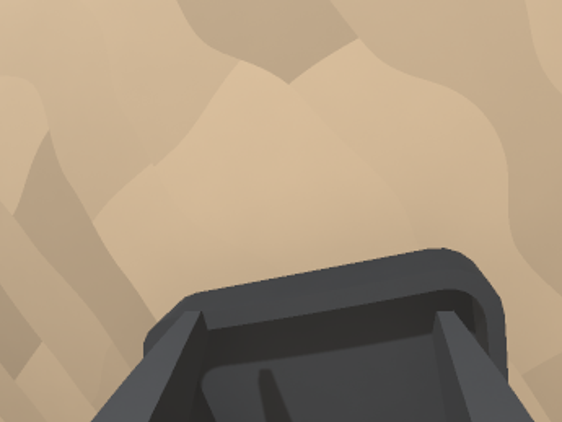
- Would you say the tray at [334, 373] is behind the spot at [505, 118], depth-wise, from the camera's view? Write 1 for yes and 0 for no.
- 1
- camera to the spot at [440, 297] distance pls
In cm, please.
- 16.1 centimeters
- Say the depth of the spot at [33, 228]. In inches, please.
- 8.0 inches
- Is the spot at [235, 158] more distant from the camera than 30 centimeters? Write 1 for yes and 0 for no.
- 0
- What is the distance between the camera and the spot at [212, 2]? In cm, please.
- 16.1 centimeters
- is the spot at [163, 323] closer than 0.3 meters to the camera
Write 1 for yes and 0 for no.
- 1
